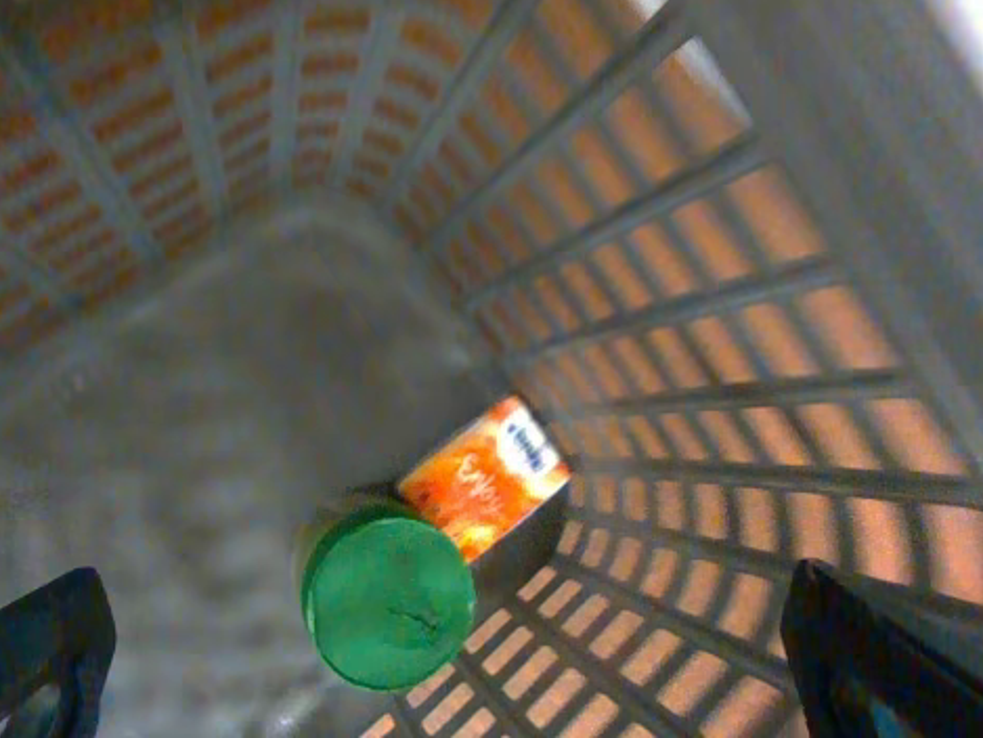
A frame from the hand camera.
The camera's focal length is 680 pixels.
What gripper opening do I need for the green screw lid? 2.4 in wide.
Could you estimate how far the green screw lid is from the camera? The green screw lid sits about 10.2 in away.
